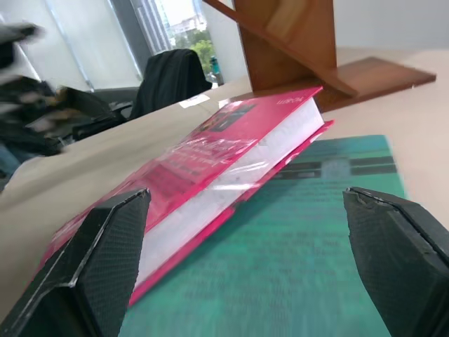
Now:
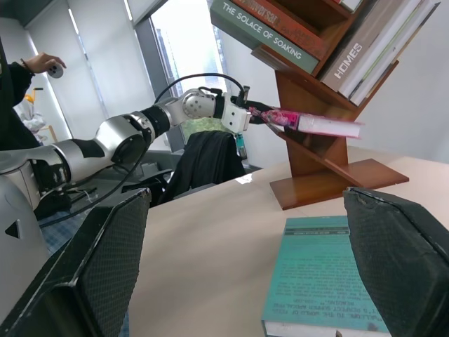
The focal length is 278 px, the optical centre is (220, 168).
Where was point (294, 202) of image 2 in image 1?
hidden
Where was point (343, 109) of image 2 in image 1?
out of view
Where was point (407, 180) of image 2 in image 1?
[433, 79]
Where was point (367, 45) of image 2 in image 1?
out of view
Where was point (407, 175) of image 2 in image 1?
[432, 72]
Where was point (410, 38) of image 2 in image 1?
out of view
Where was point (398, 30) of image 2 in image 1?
out of view
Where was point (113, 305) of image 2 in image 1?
on the gripper
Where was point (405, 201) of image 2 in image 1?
on the gripper
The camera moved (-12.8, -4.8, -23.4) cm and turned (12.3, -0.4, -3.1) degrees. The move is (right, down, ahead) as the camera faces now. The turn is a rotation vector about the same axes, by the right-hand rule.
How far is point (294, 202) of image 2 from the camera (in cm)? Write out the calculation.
Same point in image 1: hidden, so can't triangulate
Depth by eye: about 60.5 cm
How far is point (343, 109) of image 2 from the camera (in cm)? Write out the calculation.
Same point in image 1: out of view, so can't triangulate
Depth by eye: about 60.0 cm
